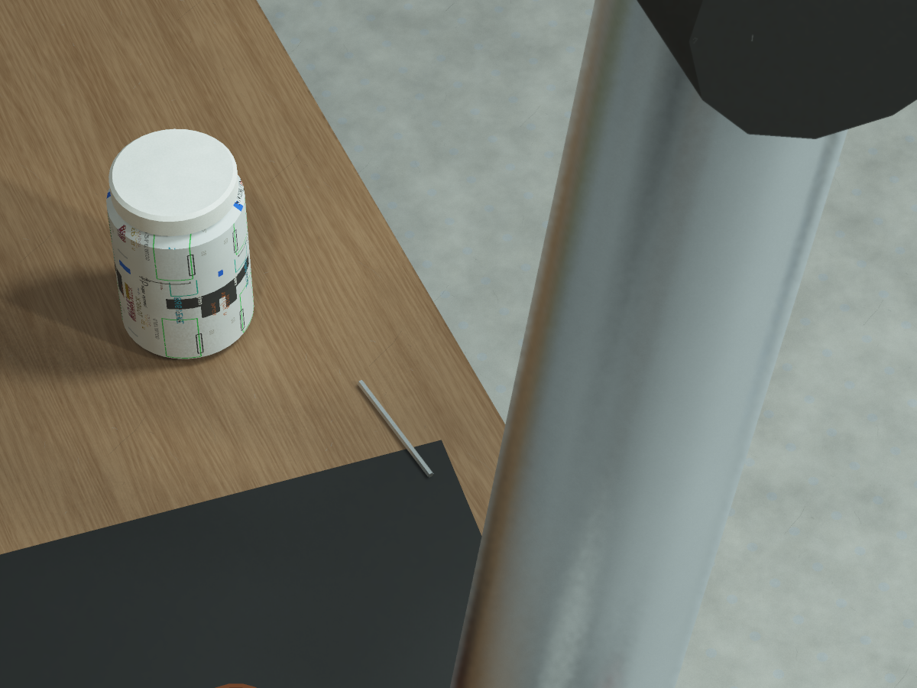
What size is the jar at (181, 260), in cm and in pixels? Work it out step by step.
Actual size ≈ 12.8 cm
Edges: (168, 129), (191, 358)
Apparent size = √((191 - 168)² + (358 - 129)²) = 230 px
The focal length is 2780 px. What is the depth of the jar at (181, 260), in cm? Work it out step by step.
Distance from the camera = focal length · actual size / apparent size = 2780 · 12.8 / 230 = 154.7 cm
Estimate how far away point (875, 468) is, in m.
2.403
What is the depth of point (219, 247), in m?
1.457
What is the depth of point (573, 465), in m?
0.876
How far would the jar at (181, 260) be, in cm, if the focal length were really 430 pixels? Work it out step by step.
Distance from the camera = focal length · actual size / apparent size = 430 · 12.8 / 230 = 23.9 cm
